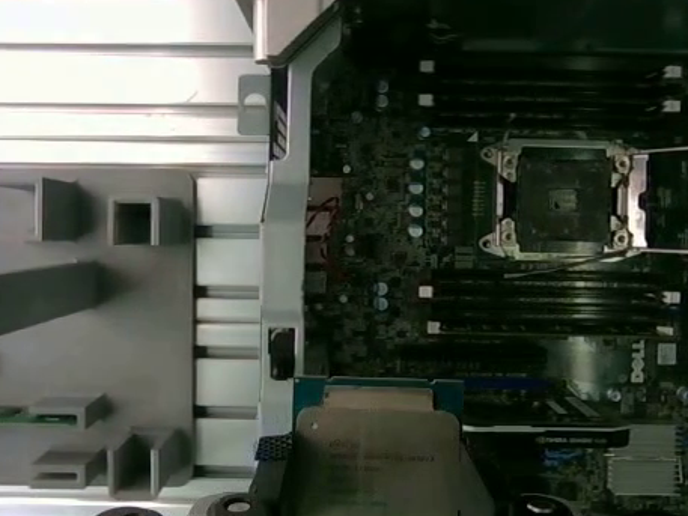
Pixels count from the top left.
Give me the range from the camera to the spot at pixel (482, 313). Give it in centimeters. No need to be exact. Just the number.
37
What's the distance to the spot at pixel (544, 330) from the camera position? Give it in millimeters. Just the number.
374
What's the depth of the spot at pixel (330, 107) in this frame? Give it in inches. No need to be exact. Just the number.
14
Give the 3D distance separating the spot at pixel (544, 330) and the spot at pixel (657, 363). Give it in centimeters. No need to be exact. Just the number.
7
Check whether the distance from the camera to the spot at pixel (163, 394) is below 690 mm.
yes
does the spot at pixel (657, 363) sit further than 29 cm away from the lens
yes
